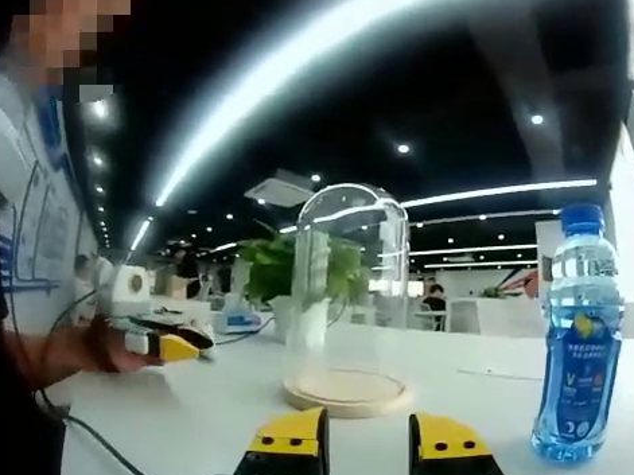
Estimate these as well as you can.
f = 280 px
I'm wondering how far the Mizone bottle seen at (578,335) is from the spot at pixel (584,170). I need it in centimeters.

I'd say 414.8 cm.

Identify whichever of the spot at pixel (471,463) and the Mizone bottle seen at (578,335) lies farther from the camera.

That would be the Mizone bottle seen at (578,335).

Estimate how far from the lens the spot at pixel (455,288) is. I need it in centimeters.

The camera is 486.0 cm from the spot at pixel (455,288).

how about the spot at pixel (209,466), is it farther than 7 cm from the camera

yep

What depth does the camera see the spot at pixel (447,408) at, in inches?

Roughly 10.2 in from the viewpoint.

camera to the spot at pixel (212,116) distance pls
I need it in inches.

The camera is 115.1 in from the spot at pixel (212,116).

